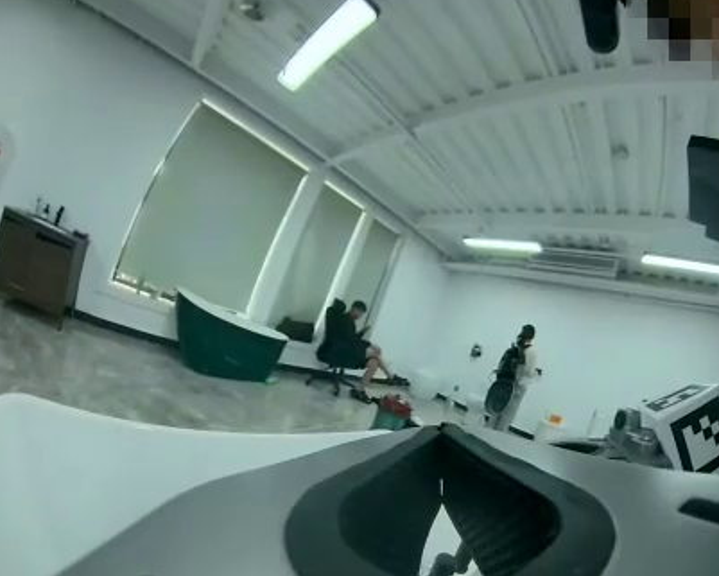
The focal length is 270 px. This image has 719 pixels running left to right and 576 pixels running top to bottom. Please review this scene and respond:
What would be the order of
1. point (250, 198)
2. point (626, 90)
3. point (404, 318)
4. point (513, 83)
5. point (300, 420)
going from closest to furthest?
point (626, 90) < point (513, 83) < point (300, 420) < point (250, 198) < point (404, 318)

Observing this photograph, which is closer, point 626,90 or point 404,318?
point 626,90

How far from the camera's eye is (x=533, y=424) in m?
3.322

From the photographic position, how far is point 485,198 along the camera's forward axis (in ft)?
10.589

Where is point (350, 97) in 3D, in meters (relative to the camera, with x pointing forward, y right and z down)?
(2.512, -0.179, -1.951)

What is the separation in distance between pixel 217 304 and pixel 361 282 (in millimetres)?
2090

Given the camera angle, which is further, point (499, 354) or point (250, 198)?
point (499, 354)

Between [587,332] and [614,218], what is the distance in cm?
191.1

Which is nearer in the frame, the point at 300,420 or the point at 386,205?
the point at 300,420

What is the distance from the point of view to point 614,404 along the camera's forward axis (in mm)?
2528

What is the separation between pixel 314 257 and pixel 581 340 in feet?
13.844

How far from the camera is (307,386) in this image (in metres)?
3.425

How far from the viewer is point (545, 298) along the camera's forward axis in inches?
147.02

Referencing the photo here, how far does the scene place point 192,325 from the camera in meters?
2.575

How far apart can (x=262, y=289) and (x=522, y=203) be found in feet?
11.730

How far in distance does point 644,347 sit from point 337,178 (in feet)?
16.940

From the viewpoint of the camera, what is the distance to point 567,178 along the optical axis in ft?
7.001

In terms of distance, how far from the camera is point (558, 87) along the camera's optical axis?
123.7cm

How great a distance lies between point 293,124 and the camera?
3.140 metres

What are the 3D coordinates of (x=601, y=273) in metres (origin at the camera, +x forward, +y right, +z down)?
(2.776, 3.300, -0.210)

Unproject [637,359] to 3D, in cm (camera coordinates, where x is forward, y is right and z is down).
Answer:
(243.8, 378.9, 105.3)

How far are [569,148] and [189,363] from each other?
13.962 feet

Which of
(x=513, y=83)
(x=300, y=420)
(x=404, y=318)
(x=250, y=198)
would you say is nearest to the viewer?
(x=513, y=83)
